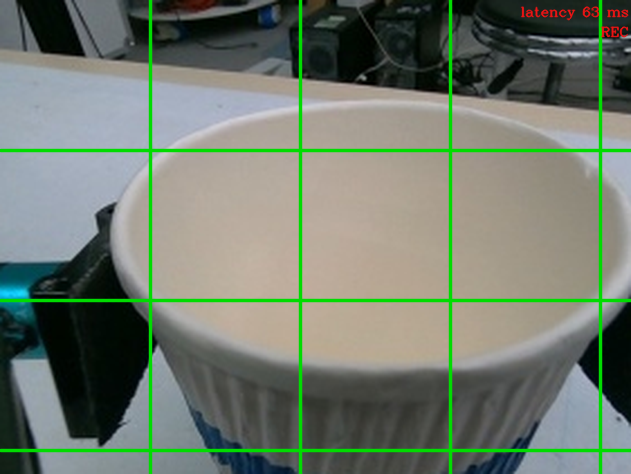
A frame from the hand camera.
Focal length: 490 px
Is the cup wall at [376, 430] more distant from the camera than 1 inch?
Yes.
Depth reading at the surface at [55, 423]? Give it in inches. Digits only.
6.0
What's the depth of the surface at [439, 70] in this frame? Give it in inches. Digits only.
68.2
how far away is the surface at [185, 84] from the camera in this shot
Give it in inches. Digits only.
15.2
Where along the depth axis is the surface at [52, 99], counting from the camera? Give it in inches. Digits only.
14.8
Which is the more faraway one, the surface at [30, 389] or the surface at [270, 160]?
surface at [30, 389]
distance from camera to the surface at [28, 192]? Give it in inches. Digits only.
10.6
